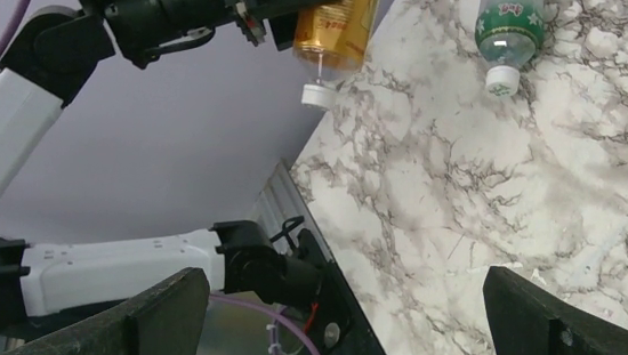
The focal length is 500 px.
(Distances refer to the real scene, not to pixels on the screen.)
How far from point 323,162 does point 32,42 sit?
42.2 centimetres

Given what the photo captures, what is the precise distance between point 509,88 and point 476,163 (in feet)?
0.274

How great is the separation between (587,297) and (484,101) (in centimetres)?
24.2

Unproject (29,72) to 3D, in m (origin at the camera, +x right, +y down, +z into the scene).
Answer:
(-0.230, -0.084, 0.433)

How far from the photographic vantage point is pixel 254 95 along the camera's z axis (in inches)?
32.05

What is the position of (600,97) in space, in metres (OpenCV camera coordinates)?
(0.245, -0.069, 0.405)

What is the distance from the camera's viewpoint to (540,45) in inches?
18.22

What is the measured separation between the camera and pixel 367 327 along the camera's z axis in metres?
0.549

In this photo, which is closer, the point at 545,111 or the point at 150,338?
the point at 150,338

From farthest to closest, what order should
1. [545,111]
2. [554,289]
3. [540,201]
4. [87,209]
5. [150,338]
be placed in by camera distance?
[87,209]
[545,111]
[540,201]
[554,289]
[150,338]

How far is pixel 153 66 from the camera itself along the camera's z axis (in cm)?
75.2

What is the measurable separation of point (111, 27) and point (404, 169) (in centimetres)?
33.6

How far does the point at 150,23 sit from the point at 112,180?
436mm

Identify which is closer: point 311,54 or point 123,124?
point 311,54

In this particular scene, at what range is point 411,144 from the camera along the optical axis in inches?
23.55

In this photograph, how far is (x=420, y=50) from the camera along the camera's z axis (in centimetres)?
65.1

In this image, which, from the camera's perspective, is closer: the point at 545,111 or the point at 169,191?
the point at 545,111

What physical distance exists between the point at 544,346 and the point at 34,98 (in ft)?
1.497

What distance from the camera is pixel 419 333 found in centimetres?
48.1

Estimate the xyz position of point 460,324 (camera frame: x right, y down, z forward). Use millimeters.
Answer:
(137, 138, 443)

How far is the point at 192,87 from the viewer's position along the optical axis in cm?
78.3

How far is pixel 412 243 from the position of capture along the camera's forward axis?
0.536 metres

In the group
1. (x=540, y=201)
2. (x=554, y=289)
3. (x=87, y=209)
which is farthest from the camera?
(x=87, y=209)
